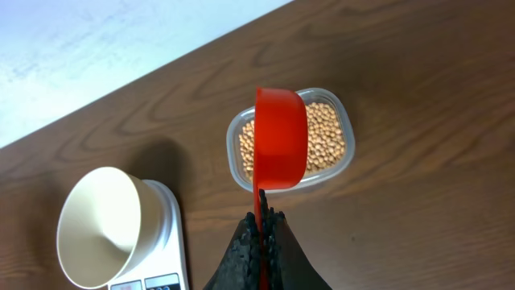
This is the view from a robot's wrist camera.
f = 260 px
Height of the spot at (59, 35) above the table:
0.164 meters
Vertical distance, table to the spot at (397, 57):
0.000 meters
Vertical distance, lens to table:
0.380 meters
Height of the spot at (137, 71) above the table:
0.021 meters
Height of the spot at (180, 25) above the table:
0.069 meters
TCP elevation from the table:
0.287 meters
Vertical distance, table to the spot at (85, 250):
0.071 meters
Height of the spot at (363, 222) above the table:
0.000 meters
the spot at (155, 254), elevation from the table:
0.027 meters
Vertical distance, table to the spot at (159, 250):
0.027 meters
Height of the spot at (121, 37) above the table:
0.106 meters
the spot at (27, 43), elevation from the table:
0.179 meters
